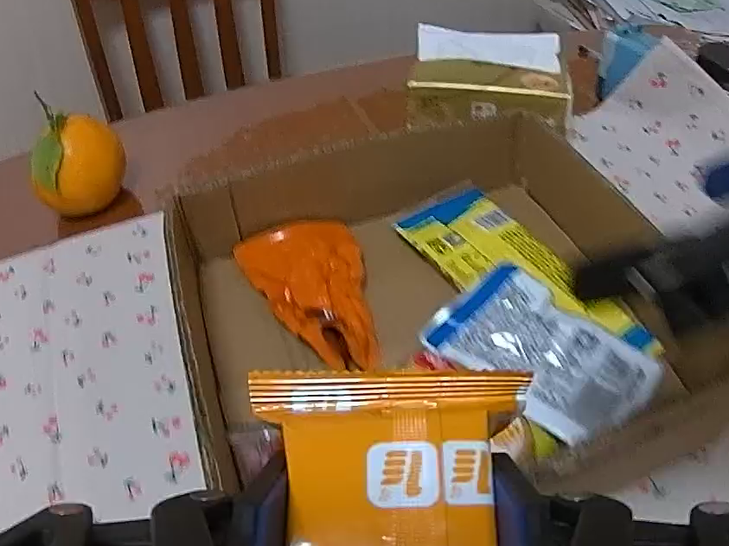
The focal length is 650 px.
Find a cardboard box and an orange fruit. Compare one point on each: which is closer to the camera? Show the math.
Cardboard box: at (442, 90), depth ≈ 49.1 cm
Orange fruit: at (77, 155), depth ≈ 43.8 cm
Compare the depths: 43.8 < 49.1
Closer to the camera: orange fruit
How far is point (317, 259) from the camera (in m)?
0.383
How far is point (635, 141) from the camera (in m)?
0.534
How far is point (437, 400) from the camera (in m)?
0.143
